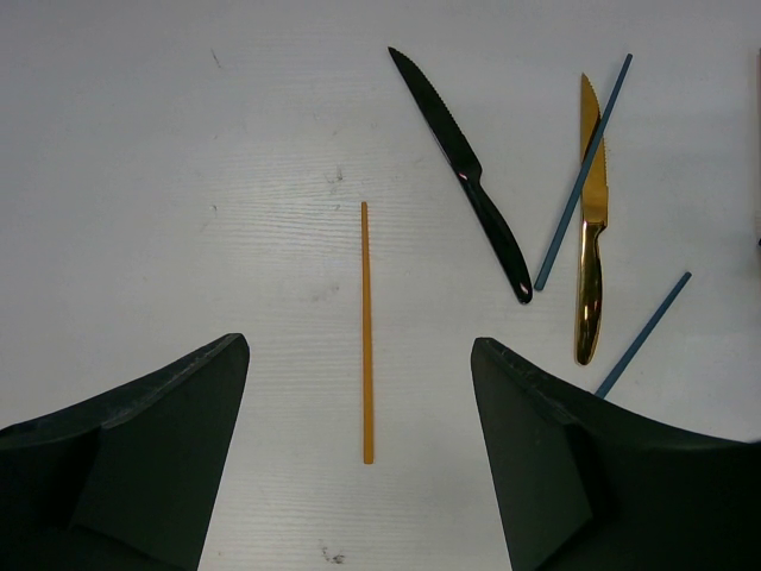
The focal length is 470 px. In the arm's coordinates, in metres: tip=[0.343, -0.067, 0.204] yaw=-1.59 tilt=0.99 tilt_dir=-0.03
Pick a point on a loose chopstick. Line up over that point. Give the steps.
Loose chopstick: pixel (366, 333)
Spot straight below the gripper: (364, 345)
Error right in the image ~ 0.002 m
Error up in the image ~ 0.008 m
Image right, in the arm's axes = (cos(yaw), sin(yaw)) = (cos(-1.59), sin(-1.59)) = (-0.019, -1.000)
Image up, in the arm's axes = (-sin(yaw), cos(yaw)) = (1.000, -0.019)
Move = error right * image right + error up * image up = 0.002 * (-0.019, -1.000) + 0.008 * (1.000, -0.019) = (0.008, -0.002) m
New position = tip + move = (0.343, -0.067) + (0.008, -0.002) = (0.351, -0.069) m
Distance to move = sqrt(0.008**2 + (-0.002)**2) = 0.008 m
Lined up to begin with (within 0.02 m)? 0.008 < 0.02, so yes
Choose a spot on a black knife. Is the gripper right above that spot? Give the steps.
Black knife: pixel (470, 179)
Spot straight below the gripper: (364, 345)
Error right in the image ~ 0.076 m
Error up in the image ~ 0.121 m
Image right, in the arm's axes = (cos(yaw), sin(yaw)) = (cos(-1.59), sin(-1.59)) = (-0.019, -1.000)
Image up, in the arm's axes = (-sin(yaw), cos(yaw)) = (1.000, -0.019)
Move = error right * image right + error up * image up = 0.076 * (-0.019, -1.000) + 0.121 * (1.000, -0.019) = (0.120, -0.078) m
New position = tip + move = (0.343, -0.067) + (0.120, -0.078) = (0.463, -0.145) m
Distance to move = sqrt(0.120**2 + (-0.078)**2) = 0.143 m
Lined up (within 0.02 m)? 0.143 >= 0.02, so no
